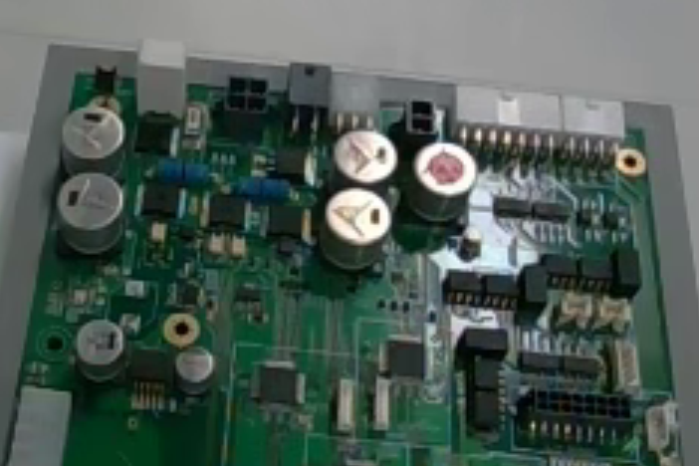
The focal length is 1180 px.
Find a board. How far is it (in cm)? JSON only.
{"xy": [491, 389], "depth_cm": 30.7}
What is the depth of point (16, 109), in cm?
52.5
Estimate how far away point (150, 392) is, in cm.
30.6
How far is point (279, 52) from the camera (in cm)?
55.0
